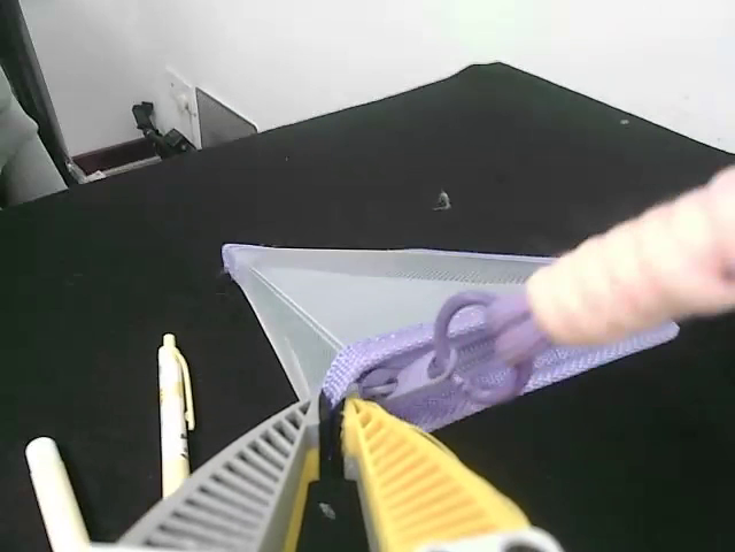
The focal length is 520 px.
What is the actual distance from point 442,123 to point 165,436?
341 millimetres

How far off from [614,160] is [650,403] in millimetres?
236

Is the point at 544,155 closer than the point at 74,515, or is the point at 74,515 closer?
the point at 74,515

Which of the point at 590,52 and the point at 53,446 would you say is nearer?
the point at 53,446

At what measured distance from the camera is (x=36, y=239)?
1.080 feet

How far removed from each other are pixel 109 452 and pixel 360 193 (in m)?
0.232

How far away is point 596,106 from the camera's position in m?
0.498

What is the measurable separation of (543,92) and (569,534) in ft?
1.347

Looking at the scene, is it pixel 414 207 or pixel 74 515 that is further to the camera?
pixel 414 207

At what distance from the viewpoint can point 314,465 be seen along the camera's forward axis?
109 millimetres

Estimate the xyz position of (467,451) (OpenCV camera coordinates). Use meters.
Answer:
(0.055, 0.088, 0.254)

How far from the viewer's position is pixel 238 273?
0.311 meters

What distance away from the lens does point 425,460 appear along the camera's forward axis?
101 mm

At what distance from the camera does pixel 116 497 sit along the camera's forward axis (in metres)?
0.228

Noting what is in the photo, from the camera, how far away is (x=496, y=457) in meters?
0.253

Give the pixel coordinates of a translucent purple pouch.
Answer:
(368,289)

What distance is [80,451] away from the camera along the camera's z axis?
0.241 m

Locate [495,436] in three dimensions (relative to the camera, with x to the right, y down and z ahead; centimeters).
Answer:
(7.0, 8.2, 26.1)
